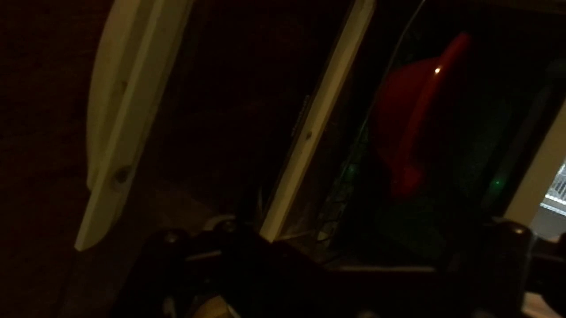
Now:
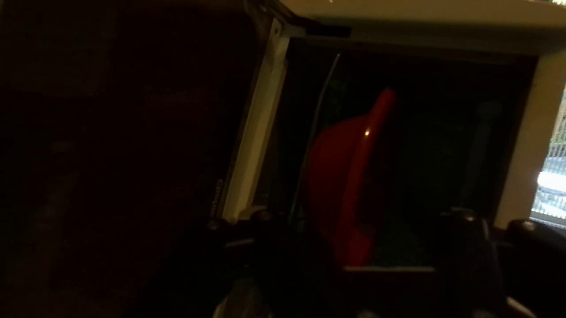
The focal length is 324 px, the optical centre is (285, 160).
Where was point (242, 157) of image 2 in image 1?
[326, 81]
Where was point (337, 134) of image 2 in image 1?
[411, 69]
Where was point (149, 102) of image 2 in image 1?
[268, 20]
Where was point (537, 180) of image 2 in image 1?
out of view
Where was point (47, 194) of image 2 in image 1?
[200, 74]
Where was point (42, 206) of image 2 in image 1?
[196, 82]
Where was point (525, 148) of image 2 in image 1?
out of view
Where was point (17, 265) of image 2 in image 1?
[177, 120]
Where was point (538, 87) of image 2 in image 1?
out of view
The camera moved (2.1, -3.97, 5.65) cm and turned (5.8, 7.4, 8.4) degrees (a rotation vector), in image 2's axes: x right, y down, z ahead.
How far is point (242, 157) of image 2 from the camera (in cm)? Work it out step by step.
Match in image 1: (326, 81)
Lens distortion: small
With the camera's turn undone = (326, 81) rotated by (-5.8, -7.4, -8.4) degrees = (274, 113)
Parallax in y = 113 - 157 = -44 px
Pixels from centre = 113 - 160 = -47 px
Depth = (focal length × move down - pixels from centre × move ahead) / parallax = (324 × (-3.97) - (-47) × 5.65) / (-44) = (-1286.28 - (-265.55)) / (-44) = -1020.73 / (-44) = 23.2 cm
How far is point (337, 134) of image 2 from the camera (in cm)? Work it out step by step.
Match in image 1: (411, 69)
Lens distortion: small
With the camera's turn undone = (411, 69) rotated by (-5.8, -7.4, -8.4) degrees = (351, 93)
Parallax in y = 93 - 134 = -41 px
Pixels from centre = 93 - 160 = -67 px
Depth = (focal length × move down - pixels from centre × move ahead) / parallax = (324 × (-3.97) - (-67) × 5.65) / (-41) = (-1286.28 - (-378.55)) / (-41) = -907.73 / (-41) = 22.1 cm
